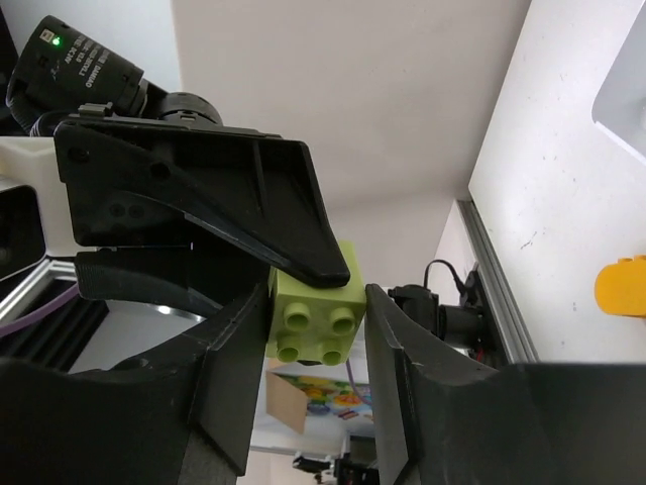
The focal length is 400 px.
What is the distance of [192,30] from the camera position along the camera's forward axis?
2.103ft

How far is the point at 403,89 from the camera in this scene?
0.673 meters

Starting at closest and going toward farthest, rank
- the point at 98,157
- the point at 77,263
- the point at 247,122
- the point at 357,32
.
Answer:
the point at 98,157 → the point at 77,263 → the point at 357,32 → the point at 247,122

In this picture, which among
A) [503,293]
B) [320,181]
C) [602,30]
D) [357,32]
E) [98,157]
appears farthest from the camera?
[320,181]

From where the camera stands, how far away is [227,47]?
2.145ft

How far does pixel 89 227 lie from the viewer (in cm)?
18.1

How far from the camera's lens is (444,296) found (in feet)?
2.548

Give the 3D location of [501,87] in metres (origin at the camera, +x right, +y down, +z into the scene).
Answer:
(0.284, -0.255, 0.659)

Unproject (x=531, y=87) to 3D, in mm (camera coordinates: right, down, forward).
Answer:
(272, -208, 536)

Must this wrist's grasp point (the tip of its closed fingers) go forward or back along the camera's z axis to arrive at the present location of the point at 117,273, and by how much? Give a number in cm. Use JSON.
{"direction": "forward", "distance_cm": 3.0}

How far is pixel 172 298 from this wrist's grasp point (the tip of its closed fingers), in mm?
74

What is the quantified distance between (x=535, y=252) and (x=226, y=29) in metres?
0.570

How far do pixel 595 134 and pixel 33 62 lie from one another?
1.485 feet

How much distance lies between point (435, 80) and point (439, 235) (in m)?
0.326

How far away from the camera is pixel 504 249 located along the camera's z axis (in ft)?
1.848

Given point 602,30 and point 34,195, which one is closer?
point 34,195

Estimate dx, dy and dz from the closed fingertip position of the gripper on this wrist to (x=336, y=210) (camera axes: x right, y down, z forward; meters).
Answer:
(0.016, -0.080, 0.683)

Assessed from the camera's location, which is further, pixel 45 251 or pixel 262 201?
pixel 45 251

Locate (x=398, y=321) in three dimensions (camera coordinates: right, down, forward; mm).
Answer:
(17, 21, 101)

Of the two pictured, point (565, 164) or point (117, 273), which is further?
point (565, 164)

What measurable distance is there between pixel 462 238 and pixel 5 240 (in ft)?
2.179

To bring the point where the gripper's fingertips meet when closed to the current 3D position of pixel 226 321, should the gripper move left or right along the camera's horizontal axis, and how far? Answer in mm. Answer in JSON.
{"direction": "left", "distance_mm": 21}

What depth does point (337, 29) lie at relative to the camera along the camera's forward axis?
625 mm

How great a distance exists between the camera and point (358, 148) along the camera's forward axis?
0.744m

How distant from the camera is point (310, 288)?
0.133m

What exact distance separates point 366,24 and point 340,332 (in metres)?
0.609

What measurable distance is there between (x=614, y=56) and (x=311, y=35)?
428mm
